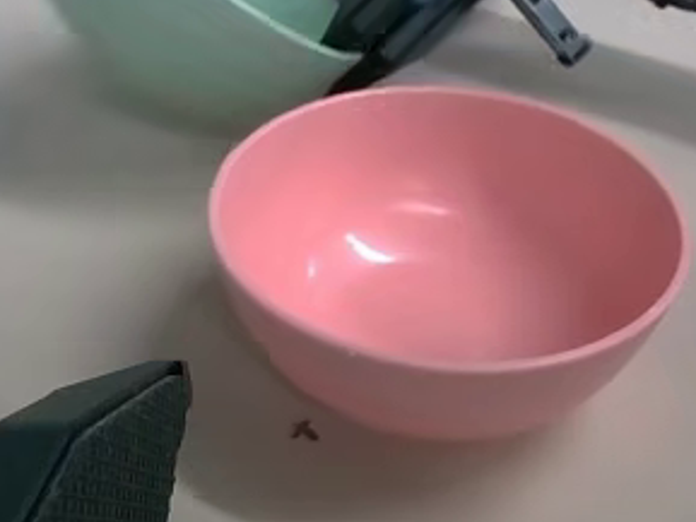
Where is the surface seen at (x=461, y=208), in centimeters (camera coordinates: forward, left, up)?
(32.6, -3.9, 1.8)

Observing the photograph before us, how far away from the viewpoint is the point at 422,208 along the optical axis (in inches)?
12.94

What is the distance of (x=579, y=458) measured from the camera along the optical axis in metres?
0.254

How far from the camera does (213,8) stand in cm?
30.6

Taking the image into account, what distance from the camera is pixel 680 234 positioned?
0.818 feet

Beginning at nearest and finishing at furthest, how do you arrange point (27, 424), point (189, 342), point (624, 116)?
1. point (27, 424)
2. point (189, 342)
3. point (624, 116)

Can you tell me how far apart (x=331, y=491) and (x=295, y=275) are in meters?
0.074

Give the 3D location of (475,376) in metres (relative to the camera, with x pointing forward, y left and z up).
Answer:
(0.213, -0.029, -0.026)

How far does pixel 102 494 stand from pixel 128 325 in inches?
8.52

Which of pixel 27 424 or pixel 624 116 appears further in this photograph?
pixel 624 116

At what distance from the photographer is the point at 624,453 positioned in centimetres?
25.6

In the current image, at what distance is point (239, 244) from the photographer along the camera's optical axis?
0.266 m

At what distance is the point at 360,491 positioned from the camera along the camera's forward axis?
9.59 inches

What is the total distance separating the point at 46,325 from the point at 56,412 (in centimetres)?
21.8

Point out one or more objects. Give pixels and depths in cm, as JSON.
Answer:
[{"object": "pink bowl", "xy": [449, 256], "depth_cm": 31.7}]

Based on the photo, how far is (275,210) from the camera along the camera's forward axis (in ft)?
0.945

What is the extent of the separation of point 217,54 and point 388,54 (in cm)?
7.2
